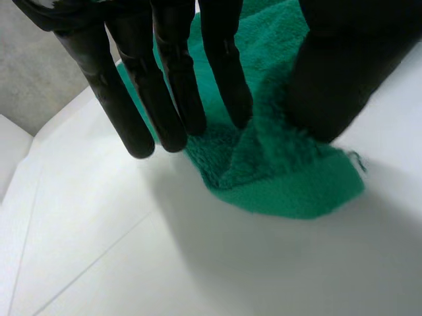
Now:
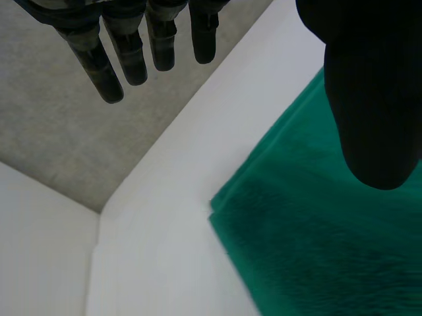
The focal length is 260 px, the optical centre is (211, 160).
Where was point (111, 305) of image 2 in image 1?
[26, 203]
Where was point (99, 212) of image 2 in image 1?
[33, 135]
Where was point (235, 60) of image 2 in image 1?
out of view
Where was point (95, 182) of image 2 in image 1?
[33, 99]
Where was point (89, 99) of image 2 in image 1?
out of view
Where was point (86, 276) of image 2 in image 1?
[4, 186]
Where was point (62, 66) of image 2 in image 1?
out of view
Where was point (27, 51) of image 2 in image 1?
out of view
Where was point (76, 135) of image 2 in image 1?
[12, 36]
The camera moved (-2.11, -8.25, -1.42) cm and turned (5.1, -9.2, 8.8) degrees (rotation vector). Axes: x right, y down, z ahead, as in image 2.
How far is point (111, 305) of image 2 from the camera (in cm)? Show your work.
Match in image 1: (26, 203)
Lens distortion: small
Without the rotation = (26, 203) rotated by (-5.1, 9.2, -8.8) degrees = (89, 245)
Shift in y = 245 - 305 = -60 px
Pixels from centre = 245 - 160 = 85 px
Depth = (focal length · move down - pixels from centre · move ahead) / shift = (260 · (-8.25) - 85 · (-1.42)) / (-60) = (-2145 - (-120.7)) / (-60) = -2024.3 / (-60) = 33.7 cm
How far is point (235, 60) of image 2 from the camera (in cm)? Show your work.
Match in image 1: out of view, so can't triangulate
Estimated depth ≈ 57.9 cm
